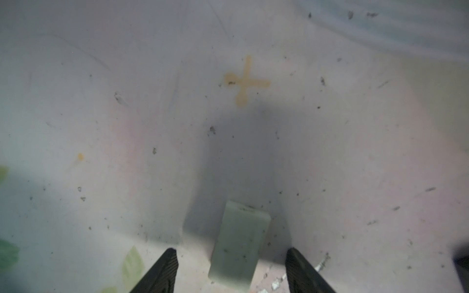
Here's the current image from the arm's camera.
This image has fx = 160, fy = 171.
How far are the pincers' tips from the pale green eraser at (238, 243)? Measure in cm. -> 0.7
